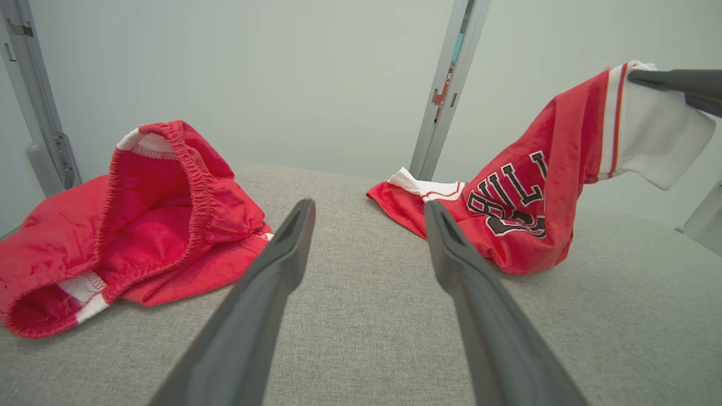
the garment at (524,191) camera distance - 11.9in
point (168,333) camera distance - 7.7in
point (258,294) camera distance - 2.7in
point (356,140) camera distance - 30.0in
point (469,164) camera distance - 31.7in
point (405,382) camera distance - 7.7in
